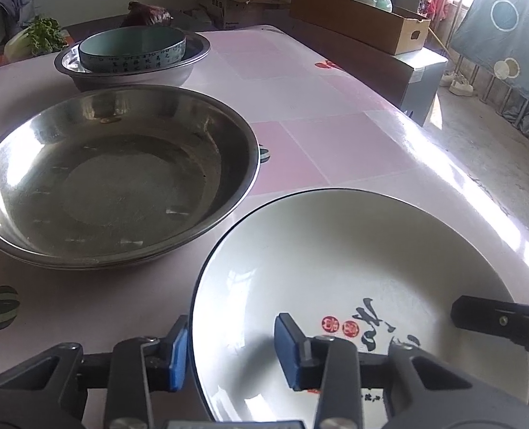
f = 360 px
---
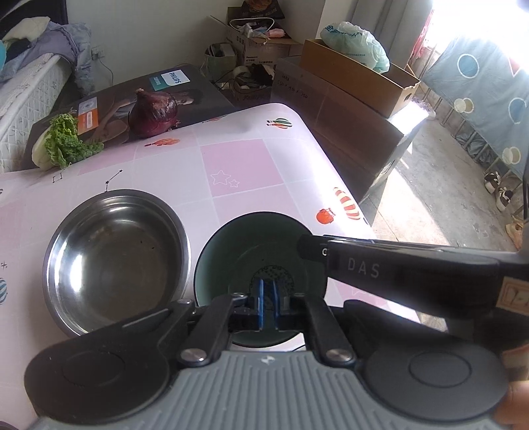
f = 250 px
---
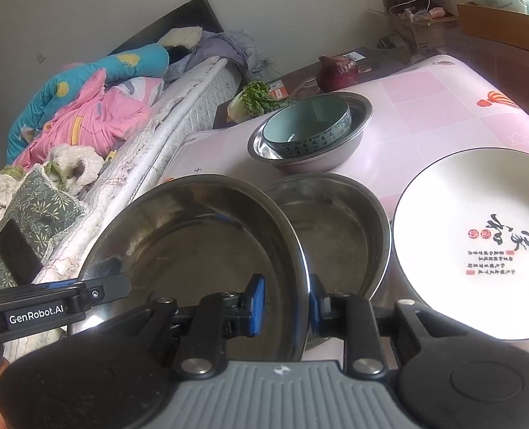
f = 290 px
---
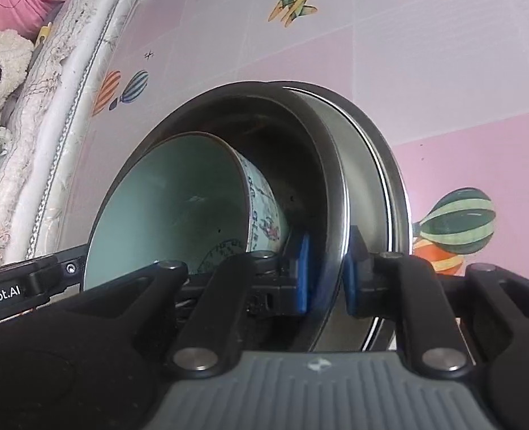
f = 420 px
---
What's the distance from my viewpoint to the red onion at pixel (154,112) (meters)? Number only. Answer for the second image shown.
0.349

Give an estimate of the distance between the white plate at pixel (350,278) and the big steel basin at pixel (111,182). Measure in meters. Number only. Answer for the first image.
0.165

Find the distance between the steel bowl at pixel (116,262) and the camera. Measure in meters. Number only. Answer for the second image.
0.220

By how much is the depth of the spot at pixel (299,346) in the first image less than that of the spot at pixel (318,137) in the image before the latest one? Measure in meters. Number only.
0.220

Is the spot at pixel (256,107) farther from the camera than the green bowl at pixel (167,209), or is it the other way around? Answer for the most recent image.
green bowl at pixel (167,209)

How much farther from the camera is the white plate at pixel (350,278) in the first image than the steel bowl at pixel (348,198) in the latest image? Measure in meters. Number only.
0.057

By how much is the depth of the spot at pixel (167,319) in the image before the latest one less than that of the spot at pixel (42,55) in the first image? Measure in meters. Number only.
0.383

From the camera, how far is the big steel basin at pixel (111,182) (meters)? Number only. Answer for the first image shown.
0.227

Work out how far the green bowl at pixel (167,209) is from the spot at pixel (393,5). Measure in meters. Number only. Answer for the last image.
0.192

